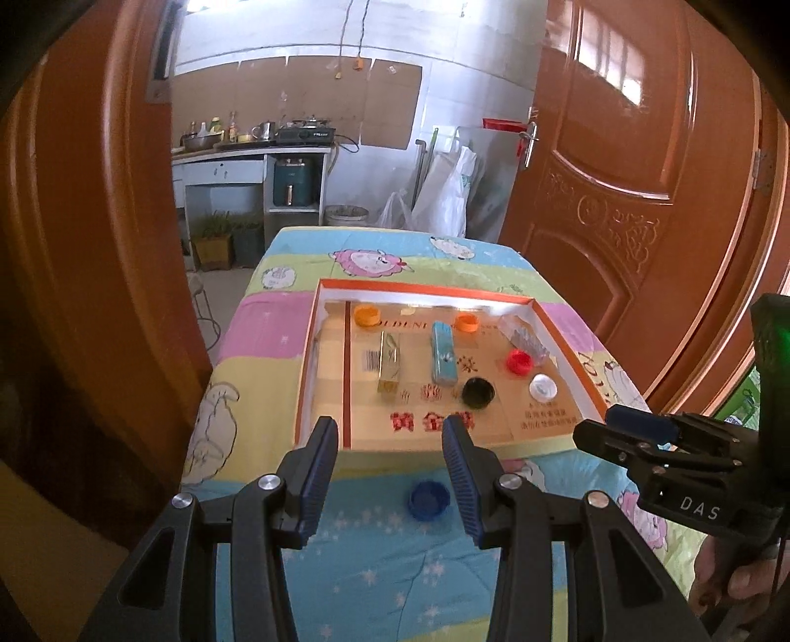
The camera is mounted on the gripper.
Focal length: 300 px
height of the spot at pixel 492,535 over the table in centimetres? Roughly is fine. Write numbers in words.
Fourteen centimetres.
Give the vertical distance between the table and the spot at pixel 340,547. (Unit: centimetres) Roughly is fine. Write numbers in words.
Zero centimetres.
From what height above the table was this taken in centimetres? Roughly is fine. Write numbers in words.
Twenty-one centimetres.
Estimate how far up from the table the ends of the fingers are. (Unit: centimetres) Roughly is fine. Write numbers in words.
Ten centimetres.
